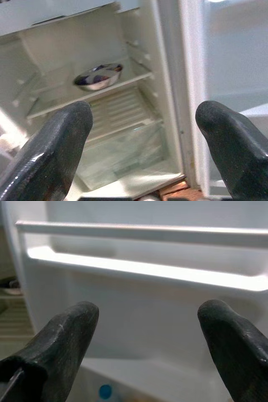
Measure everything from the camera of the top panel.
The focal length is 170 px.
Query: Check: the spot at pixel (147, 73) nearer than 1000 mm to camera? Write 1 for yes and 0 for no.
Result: 1
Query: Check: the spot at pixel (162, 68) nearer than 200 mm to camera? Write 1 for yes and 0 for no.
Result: 0
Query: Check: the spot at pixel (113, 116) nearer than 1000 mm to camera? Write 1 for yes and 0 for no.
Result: 1
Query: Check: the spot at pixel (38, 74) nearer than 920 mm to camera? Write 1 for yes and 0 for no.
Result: 1
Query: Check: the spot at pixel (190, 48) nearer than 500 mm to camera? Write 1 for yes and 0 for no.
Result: 1
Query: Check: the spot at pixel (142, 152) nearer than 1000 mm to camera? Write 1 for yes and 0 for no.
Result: 1
